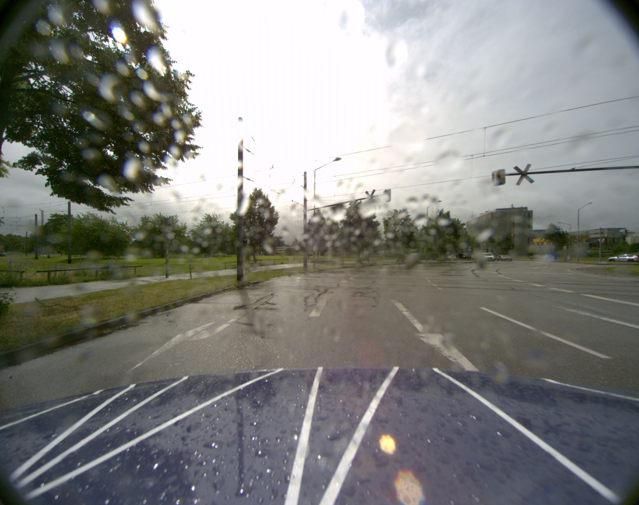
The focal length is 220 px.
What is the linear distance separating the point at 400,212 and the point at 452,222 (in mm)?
10065

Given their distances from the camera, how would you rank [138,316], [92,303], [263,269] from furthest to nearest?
[263,269] > [92,303] > [138,316]

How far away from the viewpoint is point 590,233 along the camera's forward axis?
32.1 metres

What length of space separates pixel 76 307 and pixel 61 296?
11.2 ft

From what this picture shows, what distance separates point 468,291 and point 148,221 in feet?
180

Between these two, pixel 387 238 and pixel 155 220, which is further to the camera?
pixel 155 220

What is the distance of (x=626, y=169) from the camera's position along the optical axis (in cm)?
1113

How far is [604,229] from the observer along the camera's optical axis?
3047 cm

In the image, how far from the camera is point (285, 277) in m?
15.3

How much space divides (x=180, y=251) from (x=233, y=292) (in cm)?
4870

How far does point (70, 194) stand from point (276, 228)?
24.5 meters

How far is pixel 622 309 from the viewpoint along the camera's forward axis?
6.22 m

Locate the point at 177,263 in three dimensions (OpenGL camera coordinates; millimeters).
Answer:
(-18081, -1091, -28376)

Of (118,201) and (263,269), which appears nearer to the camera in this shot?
(118,201)

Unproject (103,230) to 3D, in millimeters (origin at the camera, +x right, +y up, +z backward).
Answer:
(-39381, 4466, -40636)

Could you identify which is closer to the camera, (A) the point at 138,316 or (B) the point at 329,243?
(A) the point at 138,316

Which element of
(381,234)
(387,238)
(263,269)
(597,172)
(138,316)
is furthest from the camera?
(381,234)

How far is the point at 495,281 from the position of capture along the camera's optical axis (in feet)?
40.1

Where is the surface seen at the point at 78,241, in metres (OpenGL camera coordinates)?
(-42.89, 2.41, -39.75)

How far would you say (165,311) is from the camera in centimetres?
637

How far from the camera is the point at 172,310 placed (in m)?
6.59

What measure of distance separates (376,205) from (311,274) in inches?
283

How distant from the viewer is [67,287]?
10.9 meters
